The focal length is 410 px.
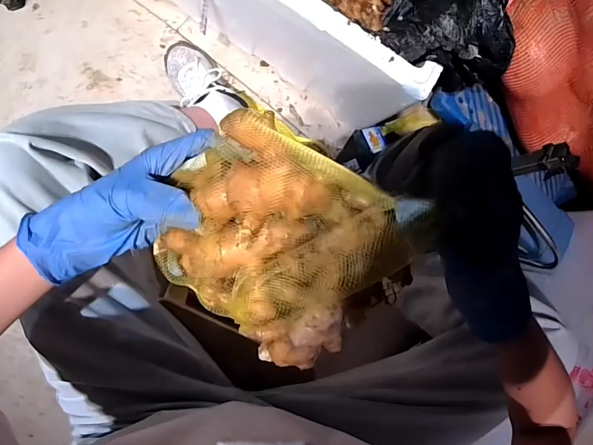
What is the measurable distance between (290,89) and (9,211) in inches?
22.52

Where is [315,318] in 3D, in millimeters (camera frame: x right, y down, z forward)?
(12, 55, 234)

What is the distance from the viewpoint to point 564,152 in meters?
0.410

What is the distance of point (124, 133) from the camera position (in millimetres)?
504

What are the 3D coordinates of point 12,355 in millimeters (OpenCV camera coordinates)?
(-558, 296, 671)

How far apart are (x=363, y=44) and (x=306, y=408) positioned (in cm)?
45.7

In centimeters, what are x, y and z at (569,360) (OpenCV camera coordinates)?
(35.5, 18.0, 42.0)

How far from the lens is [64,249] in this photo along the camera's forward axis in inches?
10.16

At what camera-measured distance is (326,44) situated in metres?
0.546

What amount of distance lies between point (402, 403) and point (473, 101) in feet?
1.749

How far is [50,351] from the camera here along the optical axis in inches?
15.21

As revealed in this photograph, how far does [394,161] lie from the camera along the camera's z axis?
0.210 metres

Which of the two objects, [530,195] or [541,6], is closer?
[541,6]

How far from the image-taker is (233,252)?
0.234 m

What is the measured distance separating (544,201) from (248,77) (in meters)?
0.601

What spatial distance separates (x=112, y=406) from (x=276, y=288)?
29.8 cm

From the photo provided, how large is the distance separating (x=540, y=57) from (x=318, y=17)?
33.3 cm

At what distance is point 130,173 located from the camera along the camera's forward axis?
25.1 centimetres

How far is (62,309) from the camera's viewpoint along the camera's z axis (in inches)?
15.01
